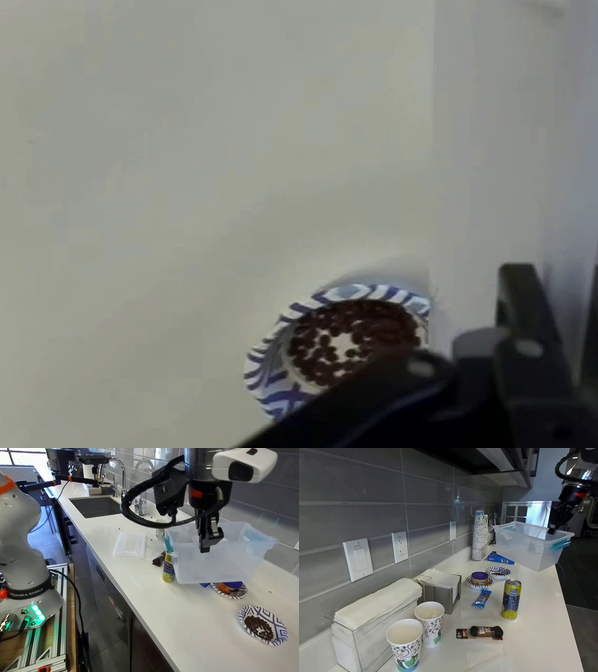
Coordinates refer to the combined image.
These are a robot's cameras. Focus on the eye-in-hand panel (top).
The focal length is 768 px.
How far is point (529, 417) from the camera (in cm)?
10.1
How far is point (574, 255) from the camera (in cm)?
14.9
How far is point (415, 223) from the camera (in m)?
0.506
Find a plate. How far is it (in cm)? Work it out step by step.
Location: (266, 374)
Edges: (245, 381), (418, 294)
Apparent size = √((418 − 245)² + (381 − 294)²) = 194 px
True size ≈ 13.0 cm
Depth = focal length × true size / apparent size = 768 × 13.0 / 194 = 51.5 cm
